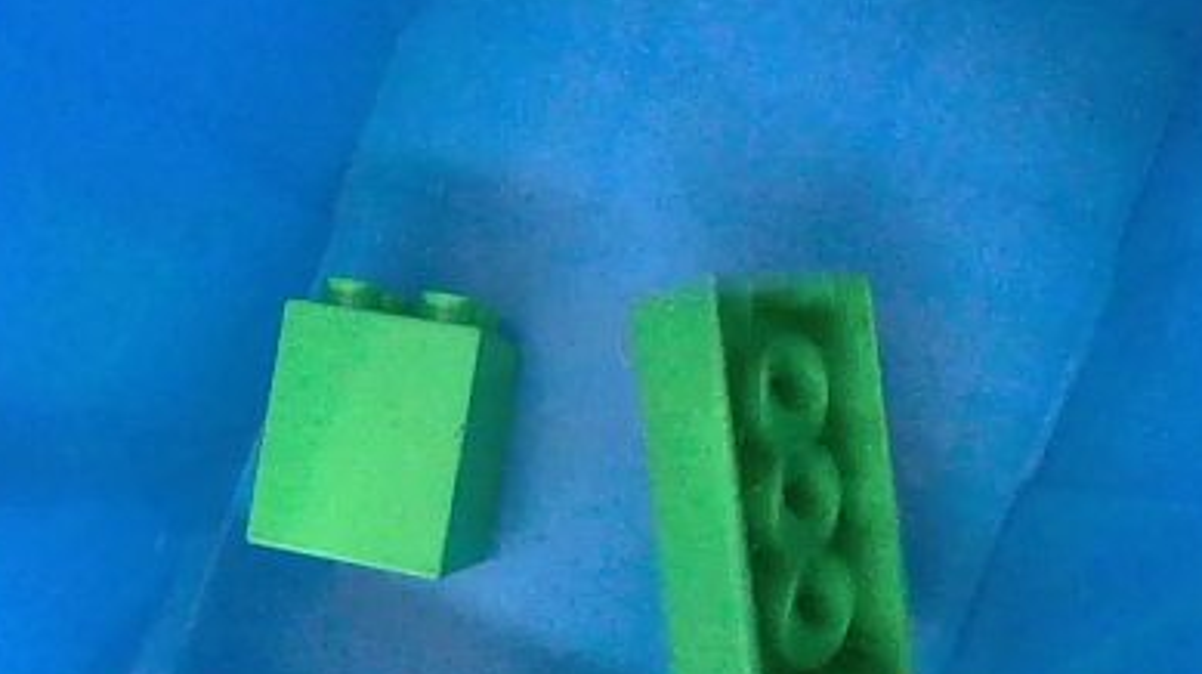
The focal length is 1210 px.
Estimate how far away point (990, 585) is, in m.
0.190
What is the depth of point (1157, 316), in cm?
16.4
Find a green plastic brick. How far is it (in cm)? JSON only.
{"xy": [758, 372], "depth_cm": 17.0}
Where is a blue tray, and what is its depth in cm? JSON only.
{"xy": [106, 10], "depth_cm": 13.7}
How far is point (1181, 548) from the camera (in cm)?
12.6
